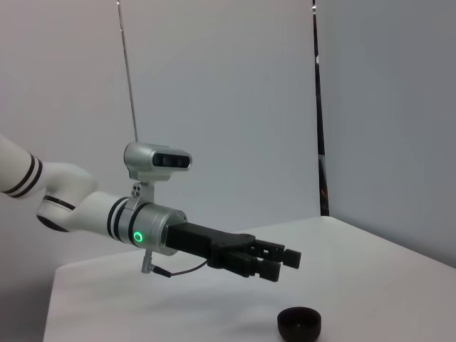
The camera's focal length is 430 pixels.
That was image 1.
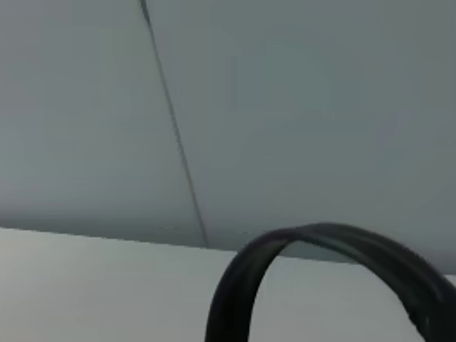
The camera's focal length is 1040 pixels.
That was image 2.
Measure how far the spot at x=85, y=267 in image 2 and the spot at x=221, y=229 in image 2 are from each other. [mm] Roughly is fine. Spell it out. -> ninety-nine millimetres
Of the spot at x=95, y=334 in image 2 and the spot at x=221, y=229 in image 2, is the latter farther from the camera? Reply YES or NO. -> YES
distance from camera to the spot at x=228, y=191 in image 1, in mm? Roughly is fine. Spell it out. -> nine hundred twenty-seven millimetres
